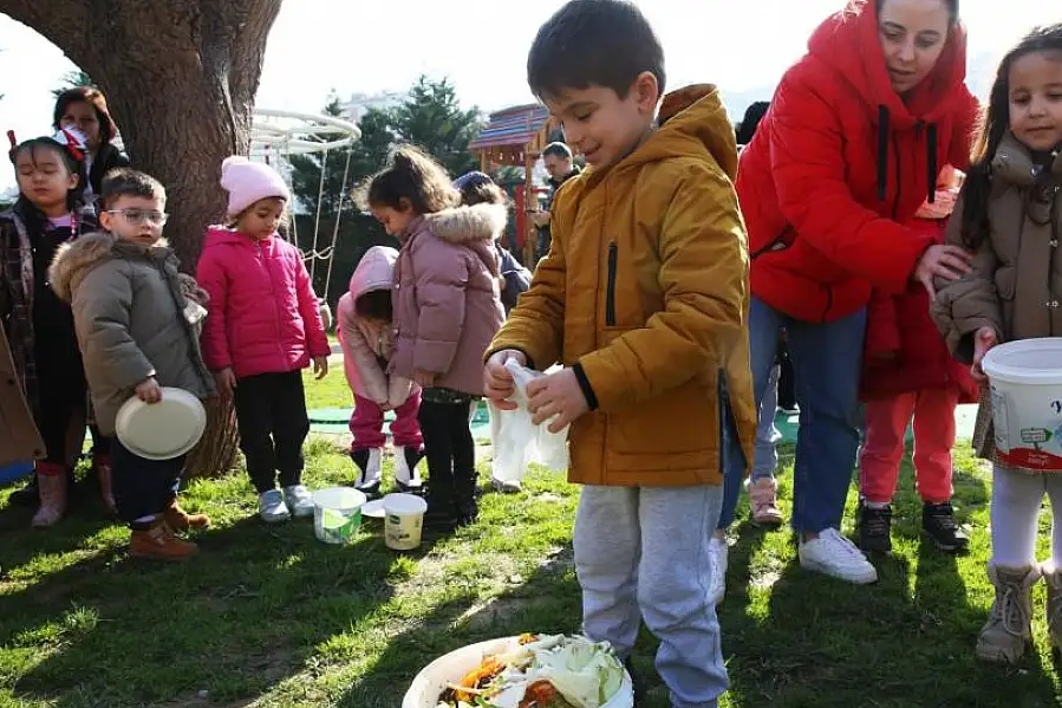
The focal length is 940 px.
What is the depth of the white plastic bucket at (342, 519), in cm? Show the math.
Edges: (338, 486), (338, 544)
True span ≈ 23.9 cm
Apparent span = 544 - 486 = 58 px
Depth = focal length · true span / apparent span = 940 · 23.9 / 58 = 387.3 cm
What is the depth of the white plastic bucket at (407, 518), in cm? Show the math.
Edges: (404, 492), (404, 551)
True span ≈ 23.2 cm
Apparent span = 551 - 492 = 59 px
Depth = focal length · true span / apparent span = 940 · 23.2 / 59 = 369.6 cm
